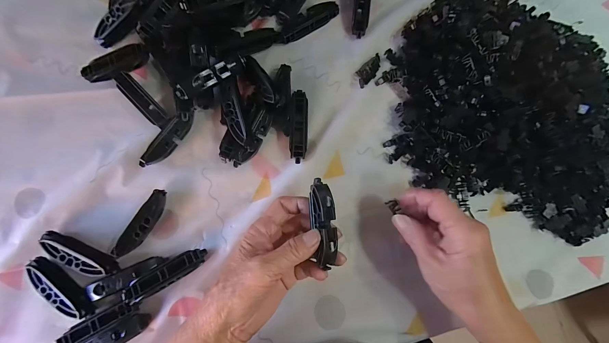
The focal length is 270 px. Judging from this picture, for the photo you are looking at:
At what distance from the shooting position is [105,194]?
0.952 ft

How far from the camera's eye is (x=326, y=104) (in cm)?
31.9

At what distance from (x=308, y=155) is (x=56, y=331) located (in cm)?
31.1

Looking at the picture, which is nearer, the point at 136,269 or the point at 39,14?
the point at 136,269

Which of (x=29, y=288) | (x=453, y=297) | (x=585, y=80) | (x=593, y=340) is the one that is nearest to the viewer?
(x=453, y=297)

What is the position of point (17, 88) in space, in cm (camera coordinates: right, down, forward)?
(-30.8, -8.9, 29.1)

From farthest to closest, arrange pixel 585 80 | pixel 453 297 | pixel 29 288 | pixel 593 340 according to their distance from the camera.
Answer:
pixel 593 340, pixel 585 80, pixel 29 288, pixel 453 297

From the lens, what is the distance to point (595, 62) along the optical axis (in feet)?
1.027

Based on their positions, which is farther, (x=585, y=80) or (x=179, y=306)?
(x=585, y=80)

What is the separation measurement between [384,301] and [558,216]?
0.225 metres

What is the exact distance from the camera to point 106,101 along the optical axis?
29.9 cm

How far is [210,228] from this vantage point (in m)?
0.295

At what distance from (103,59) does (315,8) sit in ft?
0.789

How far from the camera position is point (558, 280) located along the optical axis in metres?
0.306

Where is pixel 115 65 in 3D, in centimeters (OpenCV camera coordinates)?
(-20.2, -11.3, 28.9)

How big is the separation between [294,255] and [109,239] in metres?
0.207

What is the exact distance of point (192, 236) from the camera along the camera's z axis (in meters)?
0.294

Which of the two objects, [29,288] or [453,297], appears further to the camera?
[29,288]

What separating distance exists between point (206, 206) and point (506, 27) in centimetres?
39.2

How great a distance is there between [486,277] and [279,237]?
0.182 metres

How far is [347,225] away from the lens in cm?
30.5

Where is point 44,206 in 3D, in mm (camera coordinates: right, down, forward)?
(-271, 37, 282)

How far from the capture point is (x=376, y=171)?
0.315 metres
